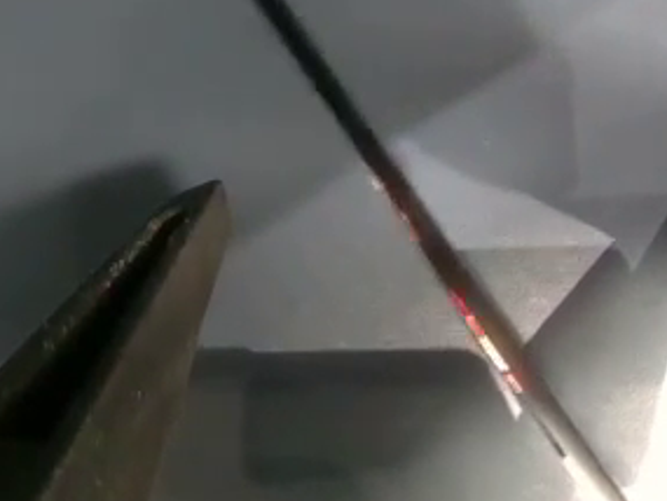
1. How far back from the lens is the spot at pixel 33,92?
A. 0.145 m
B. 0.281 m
A.
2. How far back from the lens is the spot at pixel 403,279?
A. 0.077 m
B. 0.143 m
B.
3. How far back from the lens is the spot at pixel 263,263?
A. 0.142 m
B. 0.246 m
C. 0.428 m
A.
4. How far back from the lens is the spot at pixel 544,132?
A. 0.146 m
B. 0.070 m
A.
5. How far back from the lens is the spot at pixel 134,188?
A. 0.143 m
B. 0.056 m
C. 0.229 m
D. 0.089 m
A.
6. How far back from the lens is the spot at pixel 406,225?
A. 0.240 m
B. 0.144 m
B.
